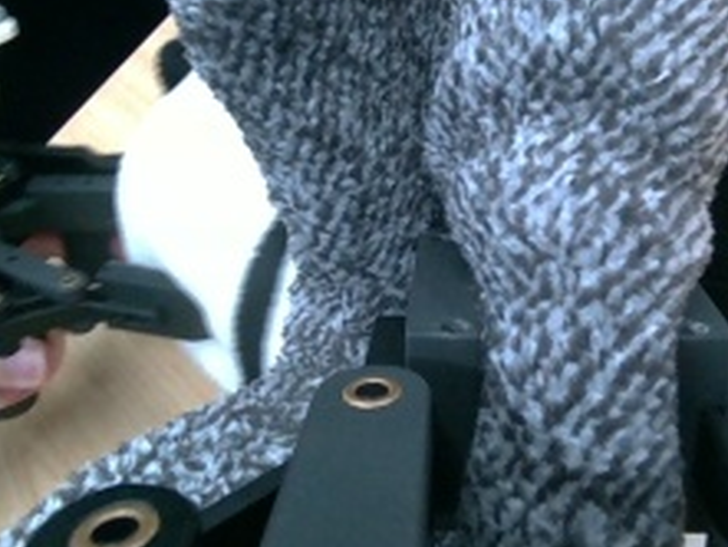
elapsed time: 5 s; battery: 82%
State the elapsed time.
5 seconds
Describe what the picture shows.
Black gripper parts are close to a fuzzy grey fabric item, with a white and black object, another black gripper and some fingers over a light wooden surface on the left.
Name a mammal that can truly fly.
A bat
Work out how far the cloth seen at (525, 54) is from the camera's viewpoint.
Around 2.9 inches.
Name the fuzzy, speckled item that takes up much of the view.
A piece of fluffy fabric
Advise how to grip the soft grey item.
Pinch a fold gently but firmly
